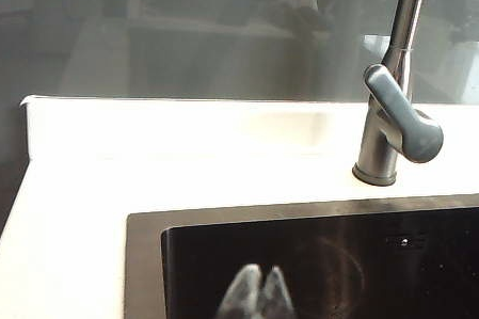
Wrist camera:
**Question:** Which side of the fingers is the faucet at pixel (397,129) on, and how far over? (Unit: centimetres)
**Answer:** right 8.5

**Question:** Determine the axial distance between the fingertips and the faucet at pixel (397,129). (Unit: centimetres)
**Answer:** 30.1

